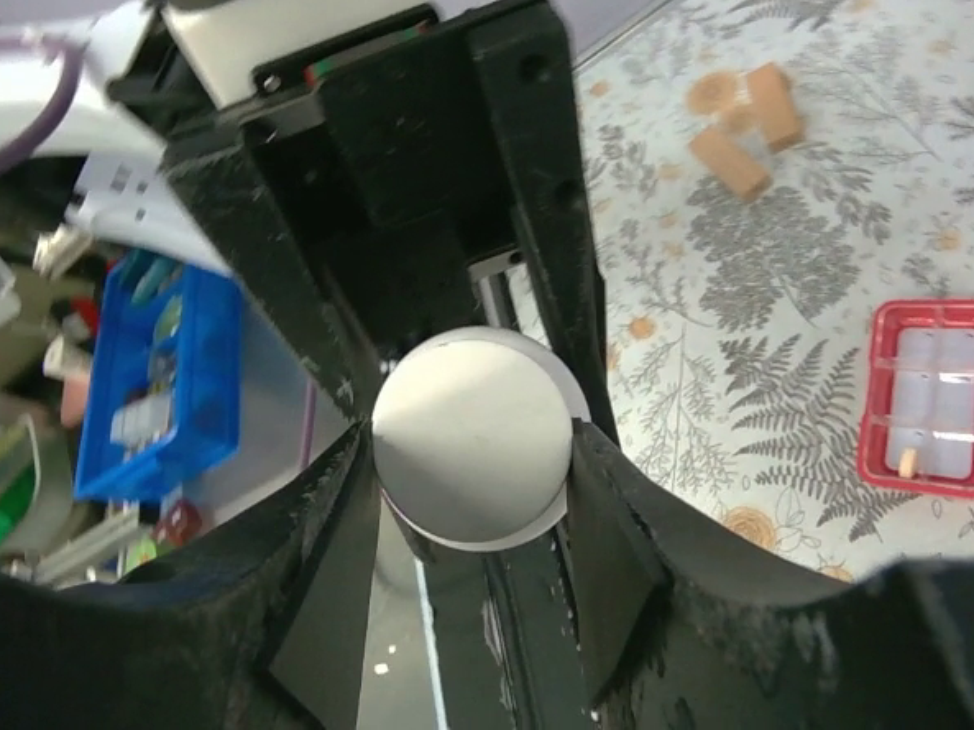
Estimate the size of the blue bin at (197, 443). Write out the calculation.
Real size ≈ 28.1 cm
Edges: (153, 501), (170, 286)
Apparent size = sqrt((170 - 153)^2 + (501 - 286)^2) = 216 px
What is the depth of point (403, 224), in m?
0.205
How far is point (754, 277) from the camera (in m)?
0.509
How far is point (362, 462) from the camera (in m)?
0.120
